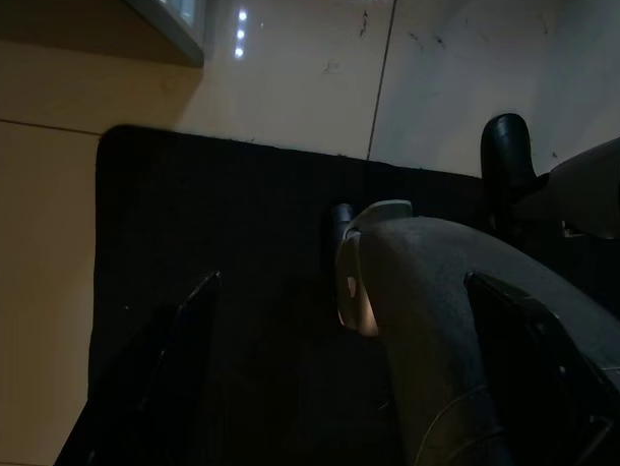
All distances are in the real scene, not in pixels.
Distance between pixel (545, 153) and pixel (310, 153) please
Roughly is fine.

approximately 14 inches

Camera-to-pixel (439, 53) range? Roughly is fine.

approximately 22 inches

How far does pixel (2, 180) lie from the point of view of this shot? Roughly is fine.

approximately 23 inches

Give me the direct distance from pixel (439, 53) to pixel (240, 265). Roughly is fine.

approximately 16 inches

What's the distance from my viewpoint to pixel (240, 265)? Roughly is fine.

approximately 24 inches

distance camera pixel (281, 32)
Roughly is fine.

approximately 21 inches

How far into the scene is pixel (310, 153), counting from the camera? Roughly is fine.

approximately 23 inches

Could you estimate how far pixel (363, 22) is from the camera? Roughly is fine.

approximately 21 inches

